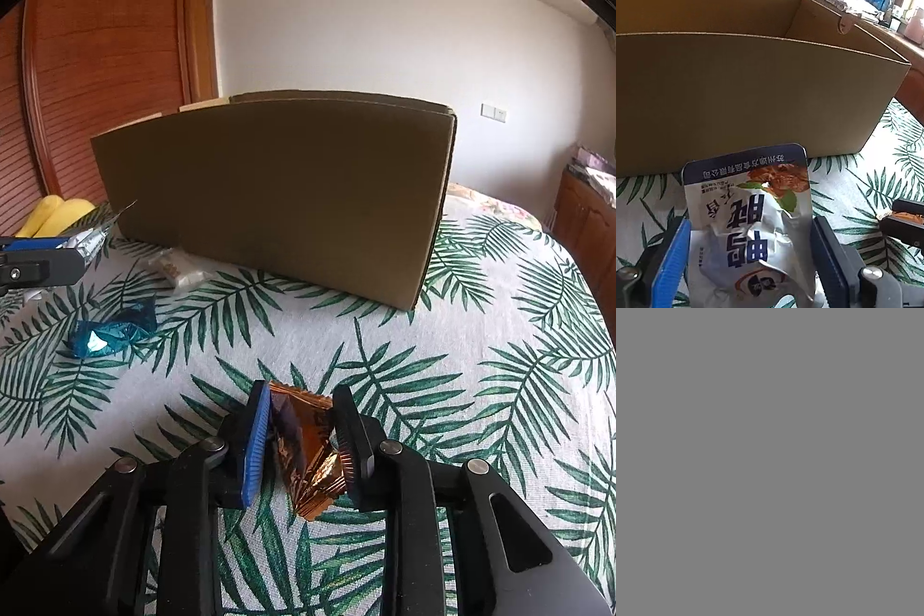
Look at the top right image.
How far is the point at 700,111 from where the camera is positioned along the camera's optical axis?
0.169m

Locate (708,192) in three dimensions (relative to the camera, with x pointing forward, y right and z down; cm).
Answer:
(12.7, -3.0, 1.9)

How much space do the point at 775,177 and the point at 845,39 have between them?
0.769 feet

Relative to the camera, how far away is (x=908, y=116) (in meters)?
0.416

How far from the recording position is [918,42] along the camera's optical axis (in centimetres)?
135.3

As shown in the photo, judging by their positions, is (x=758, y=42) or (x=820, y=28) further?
(x=820, y=28)

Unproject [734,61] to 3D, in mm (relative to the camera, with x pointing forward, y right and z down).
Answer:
(149, -21, -55)

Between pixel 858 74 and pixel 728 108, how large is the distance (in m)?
0.107

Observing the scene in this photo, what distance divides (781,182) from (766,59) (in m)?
0.079

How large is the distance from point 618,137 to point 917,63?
1411 millimetres

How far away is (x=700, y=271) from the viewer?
10.3 centimetres

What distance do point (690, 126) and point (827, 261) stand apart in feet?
0.426

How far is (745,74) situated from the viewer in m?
0.159

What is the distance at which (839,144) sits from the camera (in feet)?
0.866

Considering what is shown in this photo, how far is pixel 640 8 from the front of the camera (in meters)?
0.277

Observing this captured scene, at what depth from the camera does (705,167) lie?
5.25 inches

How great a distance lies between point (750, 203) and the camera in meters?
0.117

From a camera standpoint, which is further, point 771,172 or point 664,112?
point 664,112

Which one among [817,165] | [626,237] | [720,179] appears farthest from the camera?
[817,165]

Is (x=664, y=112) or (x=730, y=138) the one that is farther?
(x=730, y=138)

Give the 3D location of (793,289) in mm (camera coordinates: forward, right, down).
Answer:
(99, 11, 57)

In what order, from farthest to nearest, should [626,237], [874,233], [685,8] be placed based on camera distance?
[685,8], [874,233], [626,237]

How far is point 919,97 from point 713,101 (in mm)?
1341
